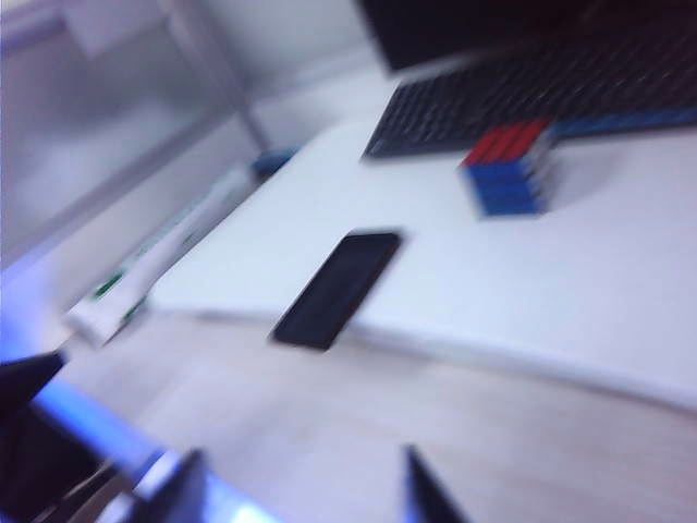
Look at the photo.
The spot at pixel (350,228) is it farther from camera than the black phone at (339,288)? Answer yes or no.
yes
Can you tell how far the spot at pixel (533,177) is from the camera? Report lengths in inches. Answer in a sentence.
The spot at pixel (533,177) lies at roughly 15.6 inches from the camera.
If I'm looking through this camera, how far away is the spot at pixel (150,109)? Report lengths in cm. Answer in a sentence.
In camera coordinates, the spot at pixel (150,109) has a depth of 87.7 centimeters.
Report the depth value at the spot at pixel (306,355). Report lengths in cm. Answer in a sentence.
In this image, the depth of the spot at pixel (306,355) is roughly 50.4 centimeters.
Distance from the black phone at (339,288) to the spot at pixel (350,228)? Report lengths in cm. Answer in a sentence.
The vector from the spot at pixel (350,228) to the black phone at (339,288) has a length of 12.4 centimeters.
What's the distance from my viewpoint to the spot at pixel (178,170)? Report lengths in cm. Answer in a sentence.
The estimated depth of the spot at pixel (178,170) from the camera is 89.8 centimeters.
